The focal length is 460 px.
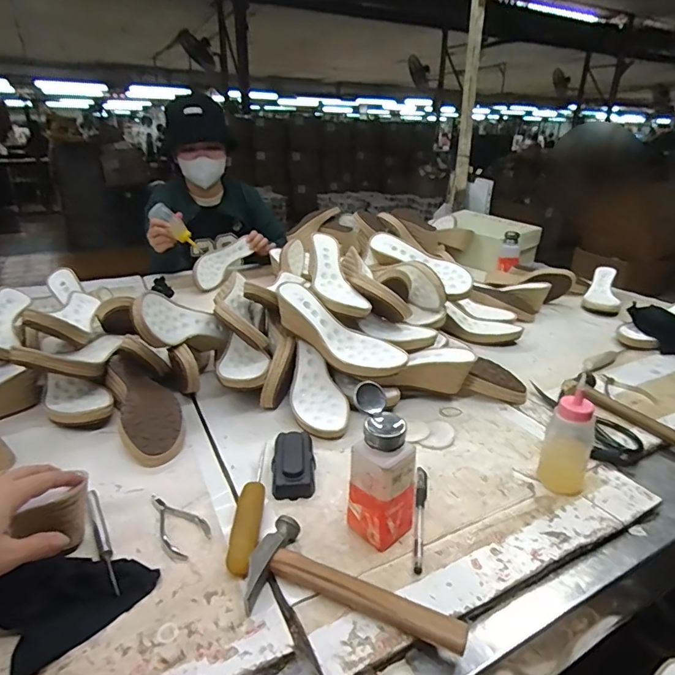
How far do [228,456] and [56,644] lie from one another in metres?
0.265

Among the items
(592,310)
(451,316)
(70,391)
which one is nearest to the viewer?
(70,391)

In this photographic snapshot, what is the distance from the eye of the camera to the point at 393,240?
926mm

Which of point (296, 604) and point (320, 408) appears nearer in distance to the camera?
point (296, 604)

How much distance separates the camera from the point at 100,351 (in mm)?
730

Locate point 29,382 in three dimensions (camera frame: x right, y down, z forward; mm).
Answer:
(-457, 67, 678)

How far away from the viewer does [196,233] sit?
4.996 ft

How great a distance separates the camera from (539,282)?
1119 mm

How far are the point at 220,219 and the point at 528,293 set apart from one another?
1003 mm

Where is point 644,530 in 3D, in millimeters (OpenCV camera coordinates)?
(342, 215, 510)

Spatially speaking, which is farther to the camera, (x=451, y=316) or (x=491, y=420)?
(x=451, y=316)

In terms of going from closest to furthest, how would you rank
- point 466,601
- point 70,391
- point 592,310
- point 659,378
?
point 466,601, point 70,391, point 659,378, point 592,310

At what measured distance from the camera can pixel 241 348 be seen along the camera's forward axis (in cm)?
76.1

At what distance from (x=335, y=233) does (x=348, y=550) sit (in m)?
1.016

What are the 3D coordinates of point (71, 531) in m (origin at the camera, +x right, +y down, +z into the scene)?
(-0.259, 0.190, 0.447)

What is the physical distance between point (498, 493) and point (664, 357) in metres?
0.570

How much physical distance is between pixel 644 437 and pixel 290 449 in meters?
0.493

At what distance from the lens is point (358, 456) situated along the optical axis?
17.62 inches

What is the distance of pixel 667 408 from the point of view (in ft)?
2.346

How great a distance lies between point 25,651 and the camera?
0.364 meters

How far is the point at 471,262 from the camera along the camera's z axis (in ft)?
4.742

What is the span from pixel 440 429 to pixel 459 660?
29.8 cm

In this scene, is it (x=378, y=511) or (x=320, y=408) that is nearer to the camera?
(x=378, y=511)
